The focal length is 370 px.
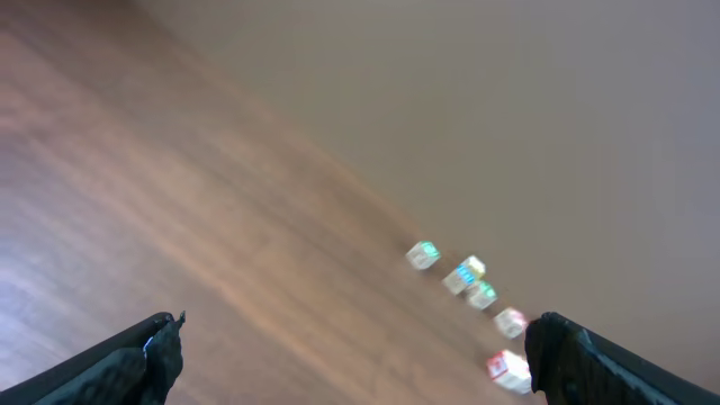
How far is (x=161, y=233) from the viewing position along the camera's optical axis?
300mm

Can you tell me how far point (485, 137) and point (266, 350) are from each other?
0.44 meters

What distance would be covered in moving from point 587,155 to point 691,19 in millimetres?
197

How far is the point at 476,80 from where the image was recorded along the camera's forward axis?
53.5cm

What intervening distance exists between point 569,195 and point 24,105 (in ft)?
2.20

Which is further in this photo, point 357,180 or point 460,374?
point 357,180

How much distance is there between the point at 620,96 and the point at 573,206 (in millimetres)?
172

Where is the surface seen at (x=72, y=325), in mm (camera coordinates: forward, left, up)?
(214, 172, -73)

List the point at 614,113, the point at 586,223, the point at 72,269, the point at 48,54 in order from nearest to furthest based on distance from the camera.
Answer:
the point at 72,269 → the point at 48,54 → the point at 614,113 → the point at 586,223

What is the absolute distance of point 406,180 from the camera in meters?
0.62

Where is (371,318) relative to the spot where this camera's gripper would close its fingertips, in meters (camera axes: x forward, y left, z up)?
(0.295, -0.012, -0.090)

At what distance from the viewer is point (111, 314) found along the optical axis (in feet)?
0.76

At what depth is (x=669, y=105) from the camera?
0.49 metres

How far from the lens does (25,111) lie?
30.2 centimetres

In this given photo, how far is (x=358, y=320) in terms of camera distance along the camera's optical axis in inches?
14.81

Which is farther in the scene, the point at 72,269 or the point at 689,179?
the point at 689,179

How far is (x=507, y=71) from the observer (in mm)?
521

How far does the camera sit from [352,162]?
2.059 feet

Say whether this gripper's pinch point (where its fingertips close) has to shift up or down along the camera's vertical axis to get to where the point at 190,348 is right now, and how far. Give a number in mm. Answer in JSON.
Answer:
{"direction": "down", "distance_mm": 66}

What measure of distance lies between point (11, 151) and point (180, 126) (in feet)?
0.56

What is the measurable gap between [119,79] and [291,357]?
0.37 m

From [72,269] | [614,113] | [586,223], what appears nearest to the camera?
[72,269]

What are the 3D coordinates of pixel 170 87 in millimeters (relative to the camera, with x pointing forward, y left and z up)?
(469, 247, 150)

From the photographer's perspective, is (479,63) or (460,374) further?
(479,63)

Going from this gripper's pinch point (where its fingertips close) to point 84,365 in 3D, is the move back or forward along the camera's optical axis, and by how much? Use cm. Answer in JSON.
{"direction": "back", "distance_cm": 3.0}

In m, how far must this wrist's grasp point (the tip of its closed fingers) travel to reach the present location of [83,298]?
0.22

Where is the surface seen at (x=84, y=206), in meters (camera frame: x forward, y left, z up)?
(0.274, 0.210, -0.002)
